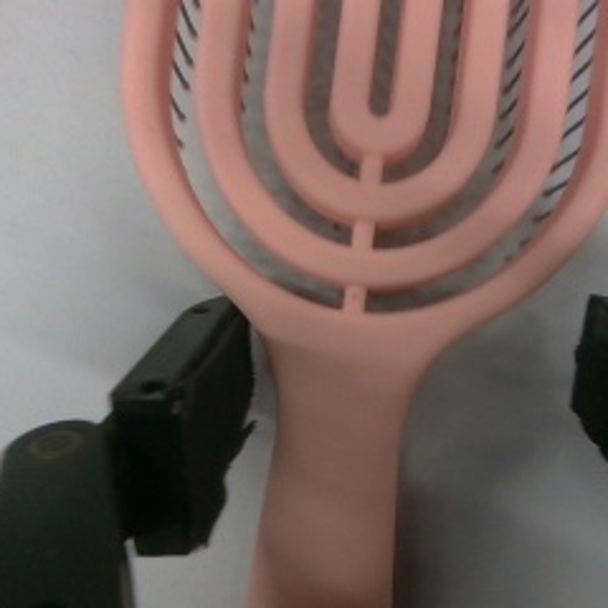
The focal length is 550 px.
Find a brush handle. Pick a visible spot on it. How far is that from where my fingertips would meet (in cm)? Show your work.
Where the fingertips would meet: at (402, 335), depth ≈ 11.2 cm
Brush handle: at (325, 545), depth ≈ 7.7 cm
Forward = object depth - fingertip depth = 7.7 - 11.2 = -3.5 cm
Right of the fingertips ≈ -1.4 cm
Down from the fingertips ≈ 2.8 cm
Straight-line distance = √(forward² + right² + down²) = √((-3.5)² + (-1.4)² + 2.8²) = 4.7 cm
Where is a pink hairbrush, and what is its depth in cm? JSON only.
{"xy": [399, 224], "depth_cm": 8.4}
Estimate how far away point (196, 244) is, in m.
0.073
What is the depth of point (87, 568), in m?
0.046
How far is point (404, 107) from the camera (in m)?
0.080
